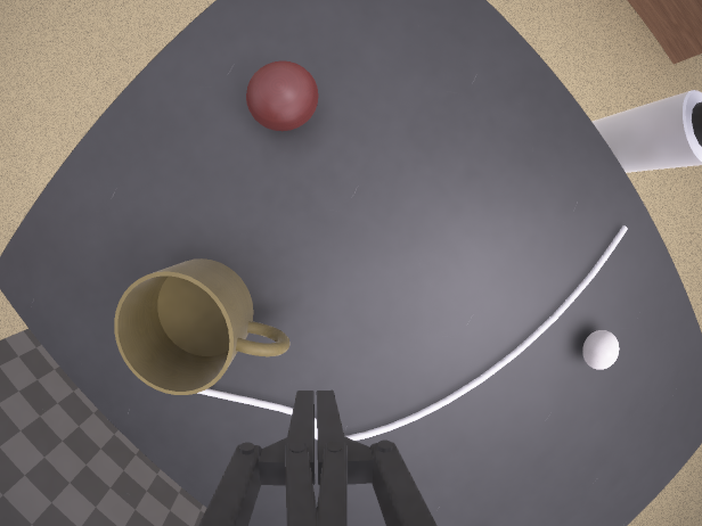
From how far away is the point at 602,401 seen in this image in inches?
14.96

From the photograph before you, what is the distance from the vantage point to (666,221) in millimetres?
1238

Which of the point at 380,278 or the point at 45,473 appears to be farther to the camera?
the point at 45,473

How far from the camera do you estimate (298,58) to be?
1.035ft

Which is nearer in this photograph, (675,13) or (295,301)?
(295,301)

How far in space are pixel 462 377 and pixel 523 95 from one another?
272 millimetres

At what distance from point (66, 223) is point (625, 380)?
62.2cm

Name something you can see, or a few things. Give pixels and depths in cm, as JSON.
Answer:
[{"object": "ball", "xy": [282, 96], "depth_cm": 26.6}, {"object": "mug", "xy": [189, 326], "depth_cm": 33.2}]

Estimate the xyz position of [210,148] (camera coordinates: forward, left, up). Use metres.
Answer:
(0.319, 0.119, 0.099)

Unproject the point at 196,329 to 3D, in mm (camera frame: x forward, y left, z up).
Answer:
(333, 136, -60)

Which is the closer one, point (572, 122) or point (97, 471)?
point (572, 122)

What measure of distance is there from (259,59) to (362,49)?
0.09 meters

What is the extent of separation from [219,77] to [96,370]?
0.31m

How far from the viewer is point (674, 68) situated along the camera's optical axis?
1173 mm

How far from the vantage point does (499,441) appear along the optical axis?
373mm

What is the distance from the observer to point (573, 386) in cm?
37.3

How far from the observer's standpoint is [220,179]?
0.32 metres

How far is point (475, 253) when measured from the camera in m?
0.35
